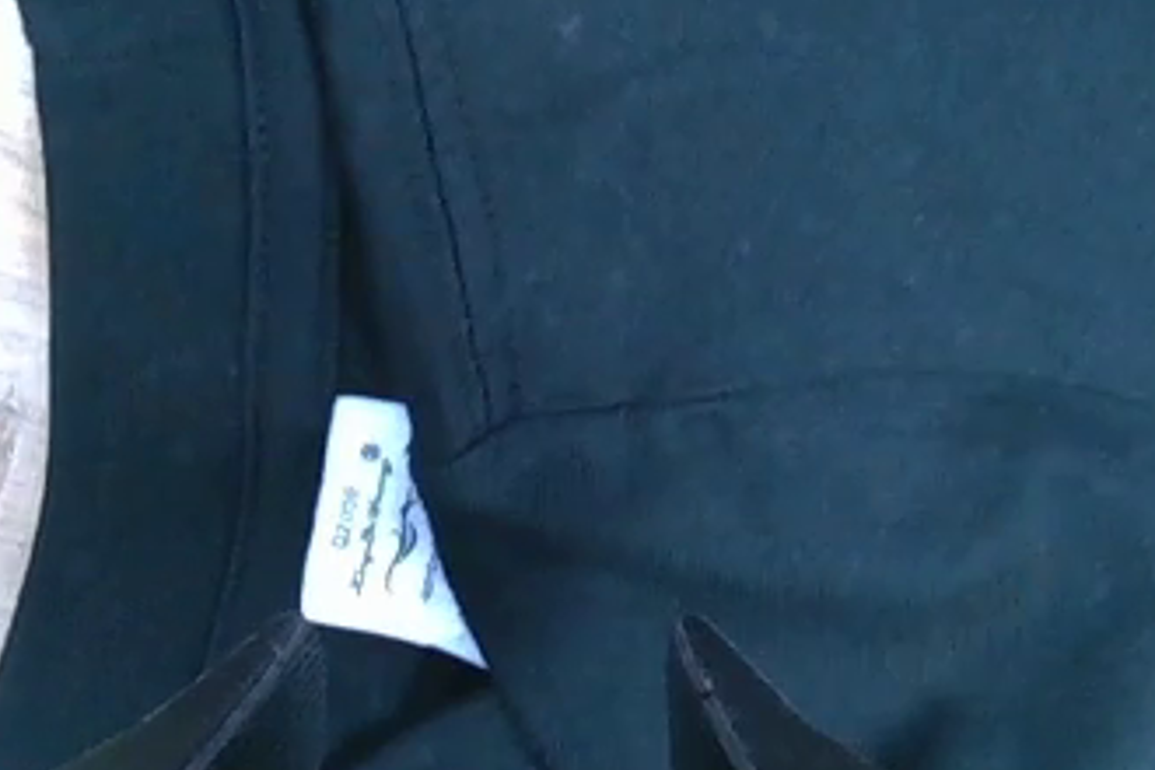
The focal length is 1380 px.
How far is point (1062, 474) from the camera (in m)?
0.185
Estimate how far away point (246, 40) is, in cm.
15.5
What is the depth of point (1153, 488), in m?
0.188
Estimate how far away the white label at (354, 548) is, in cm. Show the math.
Actual size ≈ 1.6 cm
Edges: (306, 563), (430, 525)
Size in the image = √((430 - 306)² + (563 - 525)²) = 130 px
Depth = focal length · actual size / size in the image = 1380 · 1.6 / 130 = 17.0 cm
